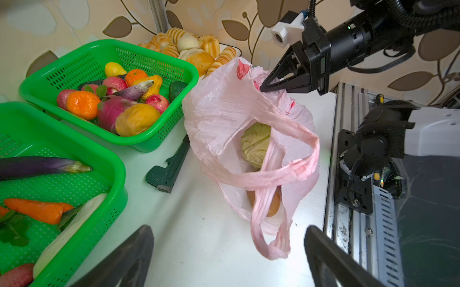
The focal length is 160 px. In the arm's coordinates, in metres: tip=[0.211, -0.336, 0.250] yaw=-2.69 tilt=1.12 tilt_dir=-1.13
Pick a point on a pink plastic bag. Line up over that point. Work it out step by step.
Pink plastic bag: pixel (226, 104)
Spot straight below the gripper: (226, 261)
Offset right in the picture ≈ -0.001 m
Offset up in the picture ≈ 0.203 m
Picture right, in the arm's axes = (cos(yaw), sin(yaw)) = (cos(-2.69), sin(-2.69)) = (-0.900, -0.436)
Picture up, in the arm's axes = (-sin(yaw), cos(yaw)) = (0.436, -0.900)
Move = offset right × picture right + offset up × picture up = -0.001 × (-0.900, -0.436) + 0.203 × (0.436, -0.900) = (0.089, -0.182) m
Goal = tip + move = (0.211, -0.336) + (0.089, -0.182) = (0.300, -0.518) m
Distance to move = √(0.089² + (-0.182)²) = 0.203 m
Already lined up (within 0.02 m)? 0.203 ≥ 0.02, so no
